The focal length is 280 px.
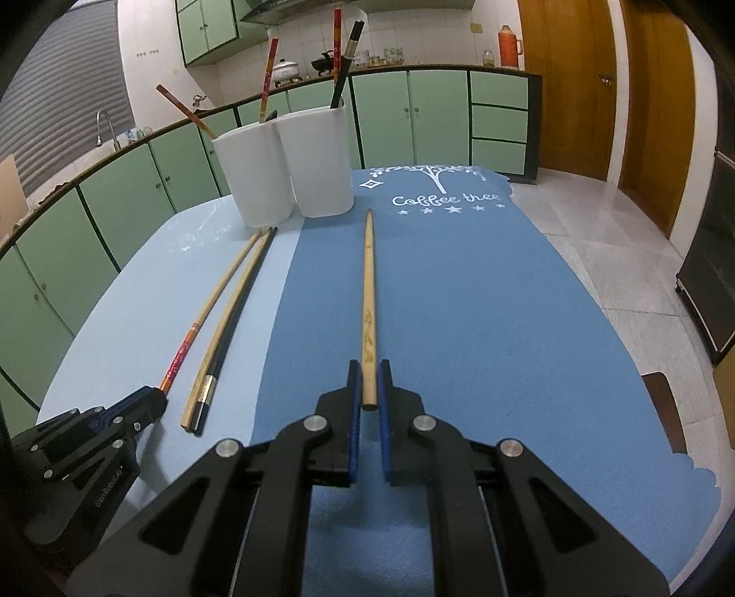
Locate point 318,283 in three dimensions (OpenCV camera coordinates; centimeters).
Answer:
(-4.0, -1.4, 22.3)

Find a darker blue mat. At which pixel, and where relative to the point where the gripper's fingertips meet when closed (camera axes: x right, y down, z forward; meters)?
(483, 322), offset (0.074, -0.022, 0.045)

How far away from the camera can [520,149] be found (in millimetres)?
1424

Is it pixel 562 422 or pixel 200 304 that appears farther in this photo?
pixel 200 304

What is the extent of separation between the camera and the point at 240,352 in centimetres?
17.9

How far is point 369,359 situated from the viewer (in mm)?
134

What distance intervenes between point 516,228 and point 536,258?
0.172 ft

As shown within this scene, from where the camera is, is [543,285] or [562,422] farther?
[543,285]

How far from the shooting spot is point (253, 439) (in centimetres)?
13.2

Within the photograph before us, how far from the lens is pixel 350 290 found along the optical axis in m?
0.212

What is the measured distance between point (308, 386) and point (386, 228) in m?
0.177

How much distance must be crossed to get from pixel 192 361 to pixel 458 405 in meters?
0.182

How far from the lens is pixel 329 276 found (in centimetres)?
22.8

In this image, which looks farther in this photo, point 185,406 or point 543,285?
point 543,285

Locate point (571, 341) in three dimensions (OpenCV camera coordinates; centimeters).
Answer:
(13.4, 2.7, 15.0)

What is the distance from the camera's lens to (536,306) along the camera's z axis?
0.578 ft

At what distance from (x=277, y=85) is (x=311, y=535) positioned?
2.453 m

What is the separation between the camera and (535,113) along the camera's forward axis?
1215mm
